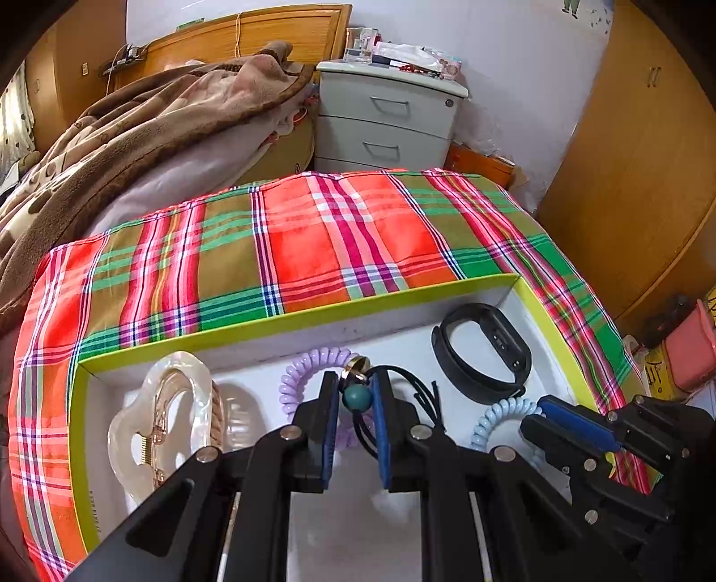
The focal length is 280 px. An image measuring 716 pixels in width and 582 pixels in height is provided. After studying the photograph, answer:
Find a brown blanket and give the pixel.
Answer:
(134, 134)

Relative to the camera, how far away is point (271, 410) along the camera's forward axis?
126 mm

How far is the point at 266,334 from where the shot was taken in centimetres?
12.6

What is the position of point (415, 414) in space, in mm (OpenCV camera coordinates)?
(21, 37, 89)

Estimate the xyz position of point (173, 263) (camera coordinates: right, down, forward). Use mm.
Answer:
(-132, -33, 168)

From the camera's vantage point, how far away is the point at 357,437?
11.9 cm

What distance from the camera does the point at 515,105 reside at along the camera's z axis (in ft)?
2.528

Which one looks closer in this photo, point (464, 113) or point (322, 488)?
point (322, 488)

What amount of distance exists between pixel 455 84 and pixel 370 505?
0.888 meters

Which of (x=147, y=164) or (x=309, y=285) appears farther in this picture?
(x=147, y=164)

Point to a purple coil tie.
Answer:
[309, 367]

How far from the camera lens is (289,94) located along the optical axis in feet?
1.535

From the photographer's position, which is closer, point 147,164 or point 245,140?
point 147,164

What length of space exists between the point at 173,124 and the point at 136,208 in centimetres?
19.4

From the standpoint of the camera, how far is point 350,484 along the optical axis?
109mm

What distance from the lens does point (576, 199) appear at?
2.603ft

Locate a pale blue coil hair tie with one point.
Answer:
[497,417]

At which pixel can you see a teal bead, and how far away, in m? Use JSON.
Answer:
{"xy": [357, 397], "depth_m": 0.121}

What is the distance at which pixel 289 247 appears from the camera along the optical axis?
182 mm

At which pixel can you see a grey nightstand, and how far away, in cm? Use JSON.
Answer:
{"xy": [389, 121], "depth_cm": 62.4}

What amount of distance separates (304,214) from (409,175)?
14.2cm

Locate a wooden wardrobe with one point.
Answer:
[649, 179]

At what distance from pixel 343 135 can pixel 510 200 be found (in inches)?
22.92
